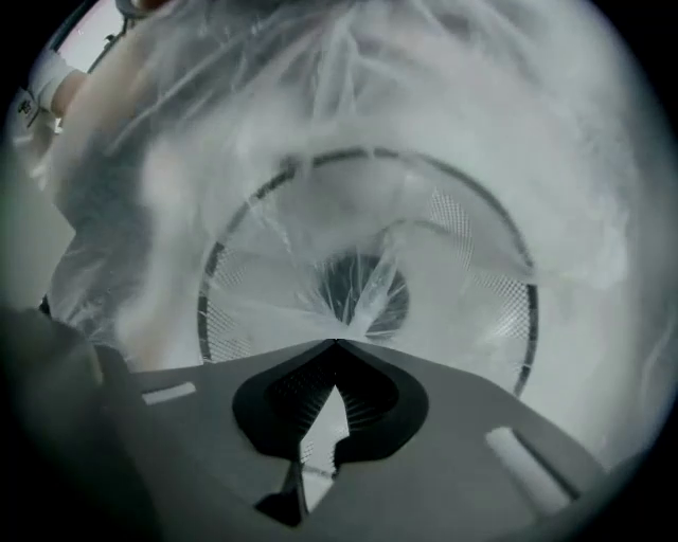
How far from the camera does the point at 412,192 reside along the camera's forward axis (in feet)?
1.18

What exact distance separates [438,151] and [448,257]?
30.6 cm

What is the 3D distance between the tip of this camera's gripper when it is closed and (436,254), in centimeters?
34.1

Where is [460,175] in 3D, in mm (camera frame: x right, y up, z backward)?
(333, 251, -339)

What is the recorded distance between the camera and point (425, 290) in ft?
1.09

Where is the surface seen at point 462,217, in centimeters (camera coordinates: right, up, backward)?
(30.9, 12.3, -33.1)

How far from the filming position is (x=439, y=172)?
0.35 m

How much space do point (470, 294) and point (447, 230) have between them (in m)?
0.16

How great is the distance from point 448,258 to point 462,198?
0.17 m

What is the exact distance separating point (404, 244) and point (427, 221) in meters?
0.08

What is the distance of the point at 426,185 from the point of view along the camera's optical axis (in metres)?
0.35

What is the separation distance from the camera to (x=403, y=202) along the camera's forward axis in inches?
14.28

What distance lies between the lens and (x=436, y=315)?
1.043 ft

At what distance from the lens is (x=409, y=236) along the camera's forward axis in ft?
1.16

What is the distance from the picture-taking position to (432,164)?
35.1 centimetres

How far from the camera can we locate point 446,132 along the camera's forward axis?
0.36m

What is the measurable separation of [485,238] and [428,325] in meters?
0.26

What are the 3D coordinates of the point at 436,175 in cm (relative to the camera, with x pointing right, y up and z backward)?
(26.1, 24.3, -35.0)

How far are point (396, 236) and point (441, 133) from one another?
1.270ft
